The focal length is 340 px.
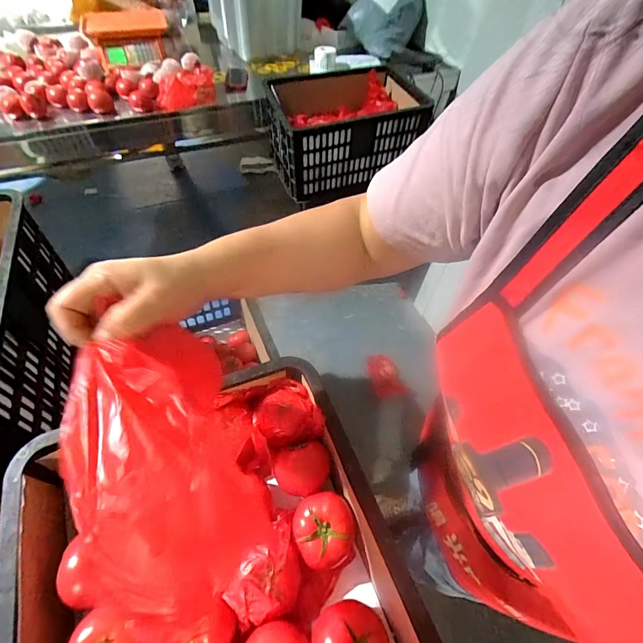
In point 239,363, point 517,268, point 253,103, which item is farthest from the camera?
point 253,103

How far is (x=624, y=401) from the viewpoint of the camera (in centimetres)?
18.7

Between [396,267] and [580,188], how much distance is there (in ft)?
0.73

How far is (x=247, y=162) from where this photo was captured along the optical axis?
2384mm

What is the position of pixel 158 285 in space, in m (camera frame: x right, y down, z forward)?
(-0.122, -0.027, 0.255)

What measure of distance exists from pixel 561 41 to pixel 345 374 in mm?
1352

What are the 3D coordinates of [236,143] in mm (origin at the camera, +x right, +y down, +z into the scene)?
(-565, -1187, 2278)

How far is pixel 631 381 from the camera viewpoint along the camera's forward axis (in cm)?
18.5

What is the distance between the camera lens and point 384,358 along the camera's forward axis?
1444 mm

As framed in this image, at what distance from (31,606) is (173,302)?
0.30 m

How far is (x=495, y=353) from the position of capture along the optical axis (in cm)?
24.9

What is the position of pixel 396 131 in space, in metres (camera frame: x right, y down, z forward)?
(0.233, -0.592, 1.063)

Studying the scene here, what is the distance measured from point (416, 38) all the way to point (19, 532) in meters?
1.92

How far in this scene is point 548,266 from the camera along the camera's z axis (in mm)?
208

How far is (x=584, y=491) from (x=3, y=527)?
48.2cm

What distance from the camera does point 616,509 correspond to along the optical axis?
0.19 metres

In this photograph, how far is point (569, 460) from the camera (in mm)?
208

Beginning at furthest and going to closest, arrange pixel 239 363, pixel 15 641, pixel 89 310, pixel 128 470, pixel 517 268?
pixel 239 363 → pixel 15 641 → pixel 89 310 → pixel 517 268 → pixel 128 470

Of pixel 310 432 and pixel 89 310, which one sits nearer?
pixel 89 310

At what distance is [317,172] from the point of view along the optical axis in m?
1.10

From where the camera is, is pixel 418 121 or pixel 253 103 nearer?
pixel 418 121

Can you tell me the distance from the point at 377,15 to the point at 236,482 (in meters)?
1.64

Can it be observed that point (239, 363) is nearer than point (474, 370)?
No
